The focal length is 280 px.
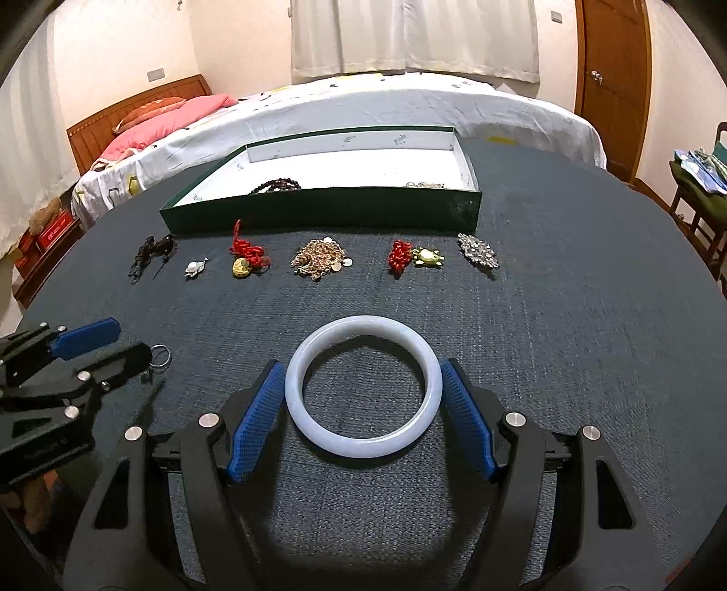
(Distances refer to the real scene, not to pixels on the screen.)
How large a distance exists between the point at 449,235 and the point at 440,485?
0.172 meters

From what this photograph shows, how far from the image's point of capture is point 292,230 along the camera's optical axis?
234mm

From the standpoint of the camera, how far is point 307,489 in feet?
0.318

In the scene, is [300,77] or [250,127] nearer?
[250,127]

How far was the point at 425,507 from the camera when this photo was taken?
0.285 feet

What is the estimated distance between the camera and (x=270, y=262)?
8.18 inches

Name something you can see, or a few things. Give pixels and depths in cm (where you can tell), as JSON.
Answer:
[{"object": "green box", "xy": [318, 209], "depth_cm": 21.9}, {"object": "silver brooch", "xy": [477, 251], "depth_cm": 18.0}, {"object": "pale white bangle", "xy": [364, 387]}, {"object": "pearl brooch", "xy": [196, 267], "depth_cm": 20.8}, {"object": "dark bead bracelet", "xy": [277, 185]}]

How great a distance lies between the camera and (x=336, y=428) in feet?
0.383

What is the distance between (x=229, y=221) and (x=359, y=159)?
0.190 metres

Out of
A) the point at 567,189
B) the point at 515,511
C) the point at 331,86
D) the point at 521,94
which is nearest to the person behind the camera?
the point at 515,511

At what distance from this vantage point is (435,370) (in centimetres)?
11.6

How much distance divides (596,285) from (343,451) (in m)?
0.202

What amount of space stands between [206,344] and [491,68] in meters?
2.039

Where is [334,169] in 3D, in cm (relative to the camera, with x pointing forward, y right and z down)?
(32.4, -3.7, -15.3)

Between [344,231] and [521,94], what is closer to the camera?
[344,231]

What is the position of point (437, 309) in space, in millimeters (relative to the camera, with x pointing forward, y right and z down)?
(159, 43, 9)

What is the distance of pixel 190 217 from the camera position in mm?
248

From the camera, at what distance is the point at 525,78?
3.965ft
